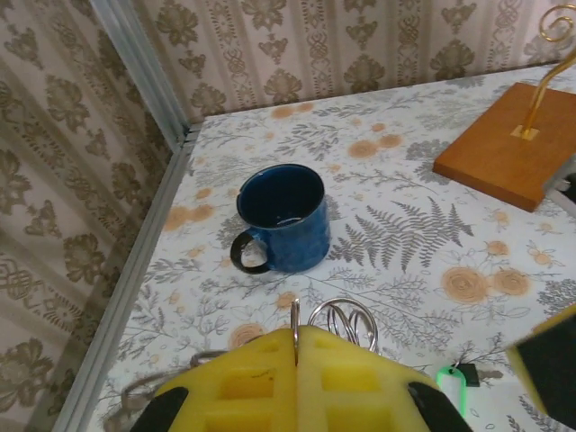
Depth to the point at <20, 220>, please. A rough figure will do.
361 mm
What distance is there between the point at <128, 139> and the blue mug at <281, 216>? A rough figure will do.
316 mm
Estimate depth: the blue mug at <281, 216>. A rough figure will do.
402 mm
